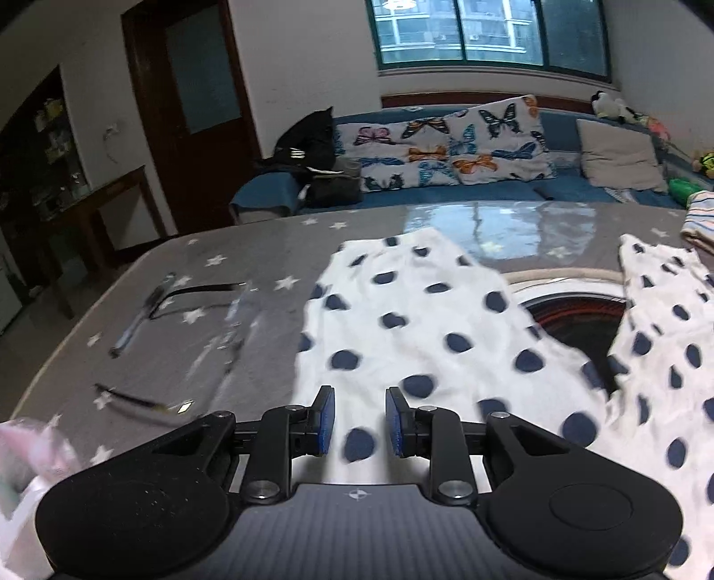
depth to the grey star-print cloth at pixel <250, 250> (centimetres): 39.4
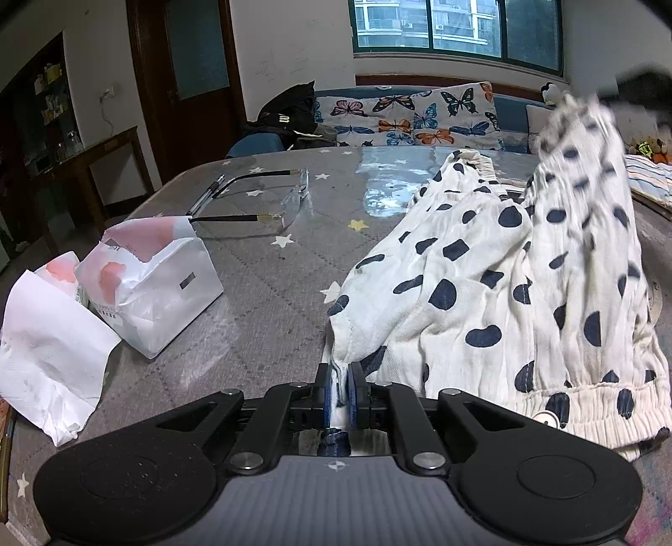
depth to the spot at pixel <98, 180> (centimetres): 219.0
